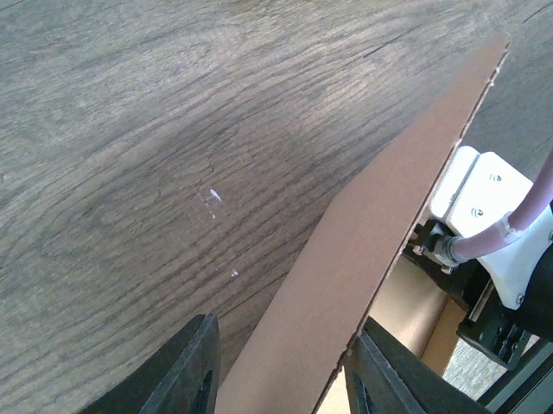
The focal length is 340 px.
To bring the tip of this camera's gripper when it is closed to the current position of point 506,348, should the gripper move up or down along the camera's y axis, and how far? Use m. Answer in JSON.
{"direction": "down", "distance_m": 0.047}

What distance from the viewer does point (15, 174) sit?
245mm

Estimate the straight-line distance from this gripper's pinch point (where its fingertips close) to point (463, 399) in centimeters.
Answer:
5.1

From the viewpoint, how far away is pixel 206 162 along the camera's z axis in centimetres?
27.1

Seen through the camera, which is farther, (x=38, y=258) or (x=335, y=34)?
(x=335, y=34)

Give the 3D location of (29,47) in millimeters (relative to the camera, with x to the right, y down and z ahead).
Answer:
(-196, -127, 262)

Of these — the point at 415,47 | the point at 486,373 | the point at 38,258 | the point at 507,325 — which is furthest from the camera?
the point at 415,47

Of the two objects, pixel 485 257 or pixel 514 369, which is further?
pixel 514 369

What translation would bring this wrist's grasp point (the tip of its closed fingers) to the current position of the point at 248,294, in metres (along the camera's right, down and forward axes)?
(-0.025, 0.030, 0.165)

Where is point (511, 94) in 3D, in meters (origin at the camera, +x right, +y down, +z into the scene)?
(0.234, -0.117, 0.337)

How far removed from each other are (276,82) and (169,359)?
0.268 metres

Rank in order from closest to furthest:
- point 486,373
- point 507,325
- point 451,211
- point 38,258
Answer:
point 451,211
point 507,325
point 38,258
point 486,373

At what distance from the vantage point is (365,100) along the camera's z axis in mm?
306

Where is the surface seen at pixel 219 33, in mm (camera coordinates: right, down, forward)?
(-52, -154, 293)

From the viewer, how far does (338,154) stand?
0.961 ft

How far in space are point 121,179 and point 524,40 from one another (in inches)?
16.51

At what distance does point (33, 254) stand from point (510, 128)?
1.405 feet

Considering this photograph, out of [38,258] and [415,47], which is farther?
[415,47]

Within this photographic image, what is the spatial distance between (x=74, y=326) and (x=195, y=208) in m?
0.118

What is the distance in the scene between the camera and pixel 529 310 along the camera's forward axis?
6.91 inches

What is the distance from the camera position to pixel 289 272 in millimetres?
266

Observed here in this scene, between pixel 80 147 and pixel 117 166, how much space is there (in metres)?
0.031

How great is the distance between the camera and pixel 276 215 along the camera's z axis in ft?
0.900

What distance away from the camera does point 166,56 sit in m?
0.281

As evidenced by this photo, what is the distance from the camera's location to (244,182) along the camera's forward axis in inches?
10.80

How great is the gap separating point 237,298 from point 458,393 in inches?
8.51

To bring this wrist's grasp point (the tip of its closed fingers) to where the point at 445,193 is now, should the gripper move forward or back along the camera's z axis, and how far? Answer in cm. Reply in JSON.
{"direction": "forward", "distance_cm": 6.4}
